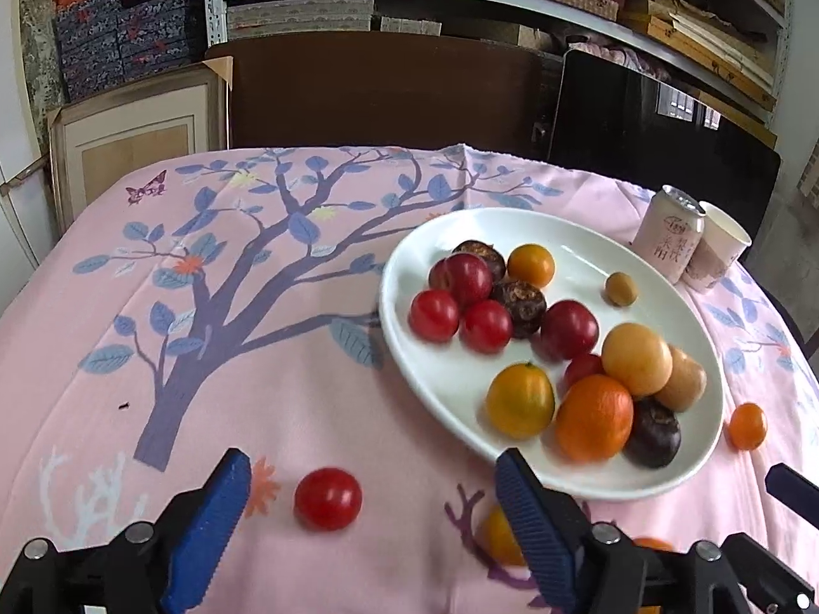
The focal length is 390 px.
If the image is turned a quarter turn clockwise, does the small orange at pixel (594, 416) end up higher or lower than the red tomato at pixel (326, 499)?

Lower.

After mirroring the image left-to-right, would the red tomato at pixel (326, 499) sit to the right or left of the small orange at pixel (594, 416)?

Right.

